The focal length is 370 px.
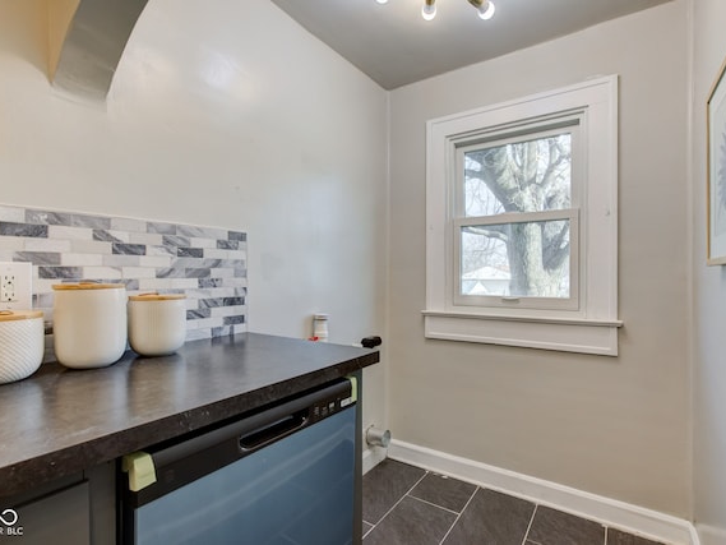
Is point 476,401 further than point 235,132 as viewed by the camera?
Yes

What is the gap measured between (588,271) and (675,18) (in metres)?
1.13

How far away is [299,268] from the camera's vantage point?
1729 mm

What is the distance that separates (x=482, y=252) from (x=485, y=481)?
124 centimetres

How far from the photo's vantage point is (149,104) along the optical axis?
3.90 ft

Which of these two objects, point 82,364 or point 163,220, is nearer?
point 82,364

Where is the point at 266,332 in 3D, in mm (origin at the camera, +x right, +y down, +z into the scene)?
(-400, 249, 1559)

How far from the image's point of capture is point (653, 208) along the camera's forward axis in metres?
1.62

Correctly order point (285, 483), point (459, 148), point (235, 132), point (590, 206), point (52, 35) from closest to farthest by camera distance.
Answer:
point (285, 483) → point (52, 35) → point (235, 132) → point (590, 206) → point (459, 148)

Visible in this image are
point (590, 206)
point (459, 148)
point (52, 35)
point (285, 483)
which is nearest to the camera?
point (285, 483)

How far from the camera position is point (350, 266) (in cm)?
206

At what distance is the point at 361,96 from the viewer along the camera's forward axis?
217 centimetres

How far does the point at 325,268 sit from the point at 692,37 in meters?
1.87

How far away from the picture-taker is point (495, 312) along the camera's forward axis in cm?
201

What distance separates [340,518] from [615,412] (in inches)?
55.8

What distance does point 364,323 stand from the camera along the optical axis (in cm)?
215

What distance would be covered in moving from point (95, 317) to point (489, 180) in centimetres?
192

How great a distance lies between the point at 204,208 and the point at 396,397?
1.61 metres

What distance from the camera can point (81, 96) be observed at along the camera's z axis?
1.05 m

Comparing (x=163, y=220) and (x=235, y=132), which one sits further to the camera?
(x=235, y=132)

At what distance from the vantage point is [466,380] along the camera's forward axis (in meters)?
2.08

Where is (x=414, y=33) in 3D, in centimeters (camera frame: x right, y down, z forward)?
(25, -116, 181)

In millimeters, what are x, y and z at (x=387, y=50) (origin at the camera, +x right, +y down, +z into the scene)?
(128, -1159, 1946)
